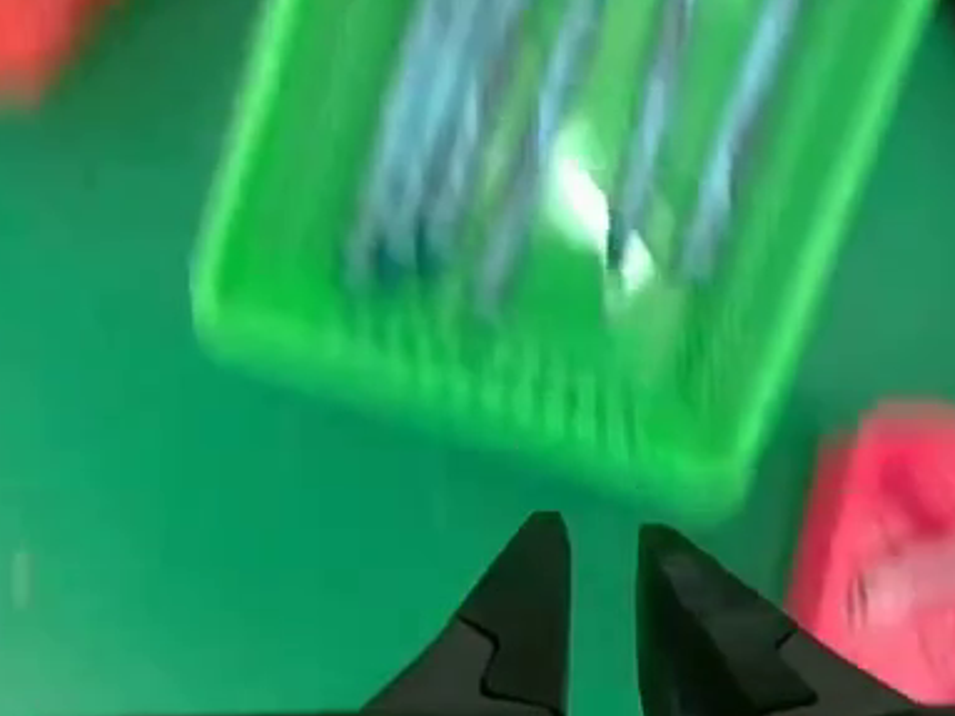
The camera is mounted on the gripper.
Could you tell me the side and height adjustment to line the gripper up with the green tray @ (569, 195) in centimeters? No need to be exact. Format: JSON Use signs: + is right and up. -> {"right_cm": 0, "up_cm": 4}
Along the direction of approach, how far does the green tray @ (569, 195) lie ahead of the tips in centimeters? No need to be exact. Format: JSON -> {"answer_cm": 11}
